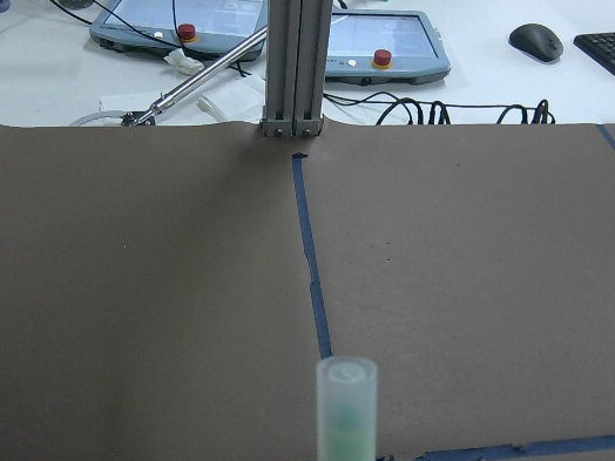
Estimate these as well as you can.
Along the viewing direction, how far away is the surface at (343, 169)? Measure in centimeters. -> 60.0
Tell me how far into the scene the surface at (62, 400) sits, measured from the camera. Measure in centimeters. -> 39.5
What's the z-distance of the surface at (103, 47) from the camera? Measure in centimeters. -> 93.4
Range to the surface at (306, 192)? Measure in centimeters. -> 56.8
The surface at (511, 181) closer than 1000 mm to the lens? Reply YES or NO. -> YES
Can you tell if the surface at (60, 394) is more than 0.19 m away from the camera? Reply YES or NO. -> YES
